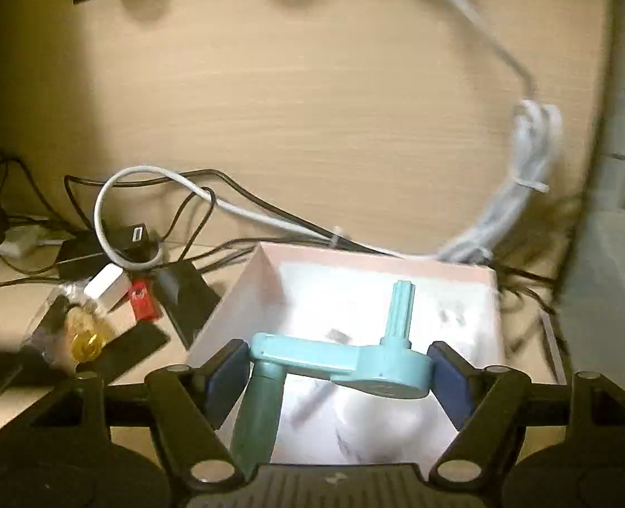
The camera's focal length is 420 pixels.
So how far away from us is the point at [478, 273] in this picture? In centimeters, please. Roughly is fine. The camera is 31cm from the point at [478, 273].
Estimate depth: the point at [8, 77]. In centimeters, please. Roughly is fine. 40cm from the camera.
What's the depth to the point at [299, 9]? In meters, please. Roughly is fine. Roughly 0.32m.
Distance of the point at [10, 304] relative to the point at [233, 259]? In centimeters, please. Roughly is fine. Roughly 28cm in a straight line.
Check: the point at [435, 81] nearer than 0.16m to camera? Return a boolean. false
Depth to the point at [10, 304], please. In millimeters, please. 399mm or so.
